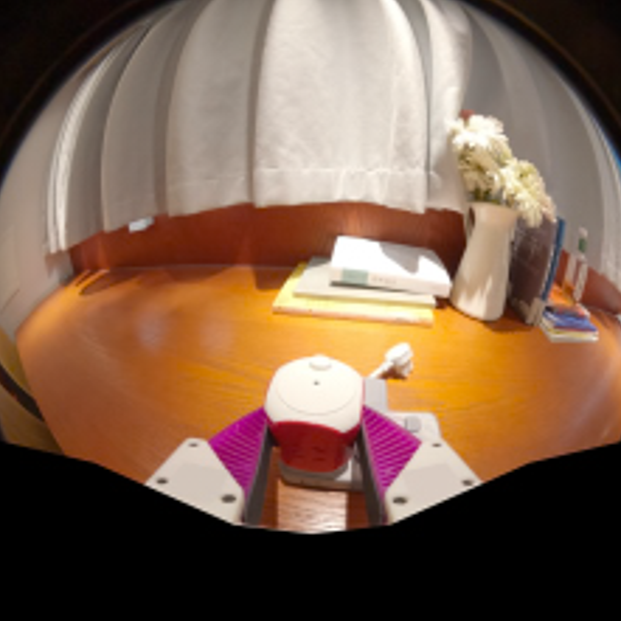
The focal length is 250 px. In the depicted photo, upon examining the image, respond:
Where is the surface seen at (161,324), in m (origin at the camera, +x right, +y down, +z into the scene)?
(-0.286, 0.027, 0.410)

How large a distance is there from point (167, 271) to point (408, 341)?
686 millimetres

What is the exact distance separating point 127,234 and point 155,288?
13.79 inches

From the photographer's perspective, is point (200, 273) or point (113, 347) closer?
point (113, 347)

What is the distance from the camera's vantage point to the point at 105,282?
25.49 inches

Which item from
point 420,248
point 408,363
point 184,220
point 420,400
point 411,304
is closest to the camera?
point 420,400

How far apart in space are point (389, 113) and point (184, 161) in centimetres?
40.5

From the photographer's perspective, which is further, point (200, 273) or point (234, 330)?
point (200, 273)

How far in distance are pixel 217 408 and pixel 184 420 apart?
45 millimetres

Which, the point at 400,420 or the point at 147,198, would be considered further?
the point at 147,198

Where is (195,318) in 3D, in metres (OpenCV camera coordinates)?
(-0.215, 0.015, 0.424)

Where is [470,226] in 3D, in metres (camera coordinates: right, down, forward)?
(0.322, -0.171, 0.397)

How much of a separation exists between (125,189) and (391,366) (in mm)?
740

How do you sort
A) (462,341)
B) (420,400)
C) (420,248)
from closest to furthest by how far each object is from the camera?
(420,400) → (462,341) → (420,248)

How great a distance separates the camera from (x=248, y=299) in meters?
0.478

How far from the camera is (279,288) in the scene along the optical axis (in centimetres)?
51.7

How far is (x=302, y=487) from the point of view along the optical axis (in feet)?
0.586

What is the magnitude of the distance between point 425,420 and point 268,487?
0.160 meters

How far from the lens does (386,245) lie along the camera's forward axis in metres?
0.489

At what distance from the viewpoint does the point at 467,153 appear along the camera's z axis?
247 millimetres

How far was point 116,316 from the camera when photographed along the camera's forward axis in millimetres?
441

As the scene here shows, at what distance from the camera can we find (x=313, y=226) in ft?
1.796

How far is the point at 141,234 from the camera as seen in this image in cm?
65.6
